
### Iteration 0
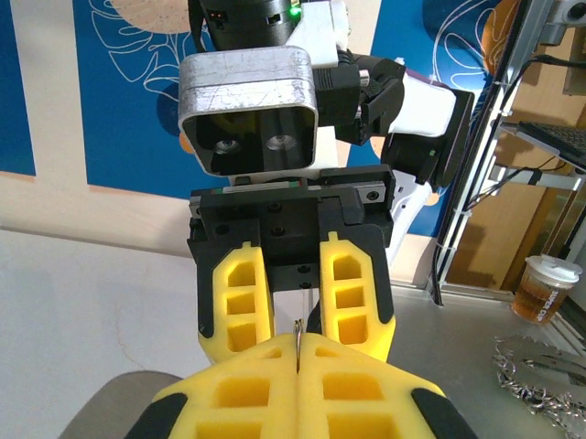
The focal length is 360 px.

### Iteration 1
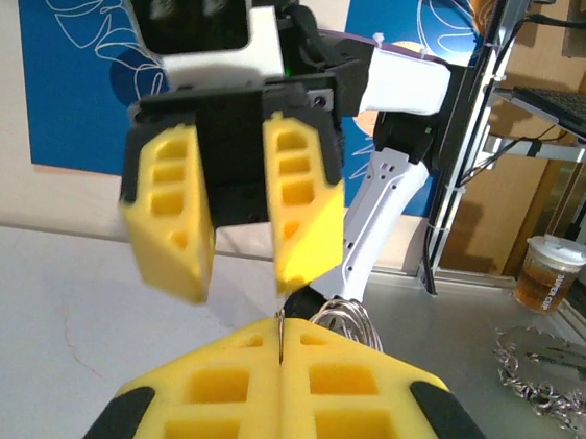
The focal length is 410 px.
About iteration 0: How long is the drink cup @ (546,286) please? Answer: The real-world length of the drink cup @ (546,286) comes to approximately 5.7 inches.
